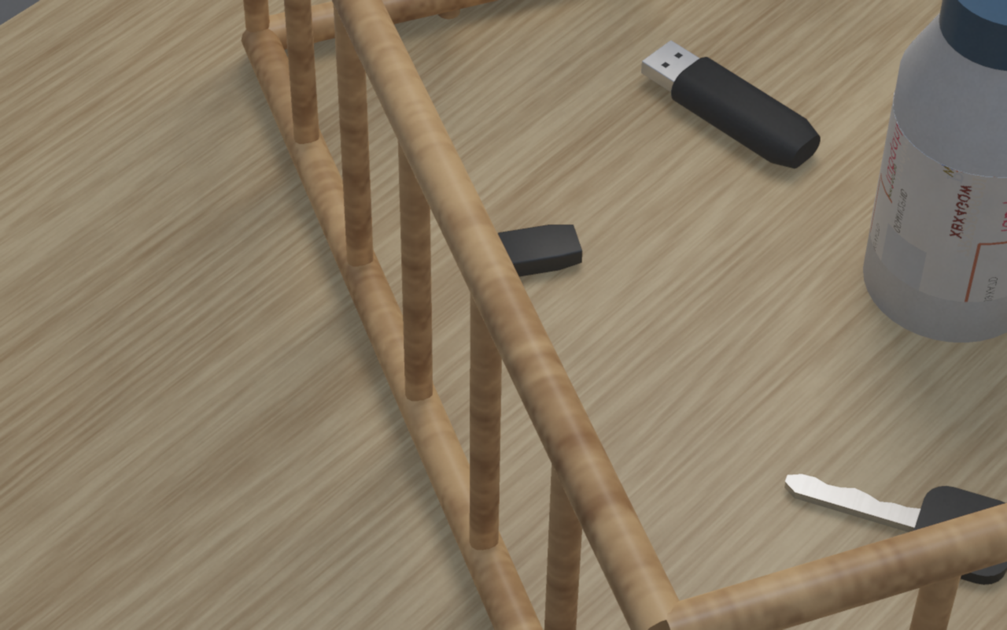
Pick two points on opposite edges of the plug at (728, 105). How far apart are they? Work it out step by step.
Real size ≈ 1.5 cm
Endpoints: (715, 127), (745, 80)
Size in pixels = √((745 - 715)² + (127 - 80)²) = 56 px
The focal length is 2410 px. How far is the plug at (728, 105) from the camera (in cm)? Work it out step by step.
Depth = focal length × real size / size in pixels = 2410 × 1.5 / 56 = 64.6 cm
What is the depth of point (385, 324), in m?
0.578
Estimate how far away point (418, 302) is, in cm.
53.7
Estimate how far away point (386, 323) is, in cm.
57.8
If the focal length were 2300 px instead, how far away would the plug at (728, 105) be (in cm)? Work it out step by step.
Depth = focal length × real size / size in pixels = 2300 × 1.5 / 56 = 61.6 cm
